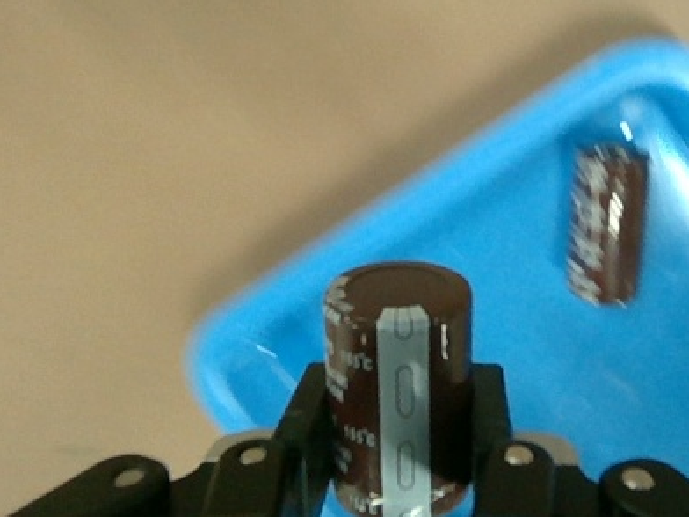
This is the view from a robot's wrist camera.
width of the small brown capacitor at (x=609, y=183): 2.7 centimeters.
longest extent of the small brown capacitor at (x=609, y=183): 6.4 centimeters.
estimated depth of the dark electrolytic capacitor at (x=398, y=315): 12.1 centimeters.
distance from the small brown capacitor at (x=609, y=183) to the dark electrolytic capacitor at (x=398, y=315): 15.9 centimeters.
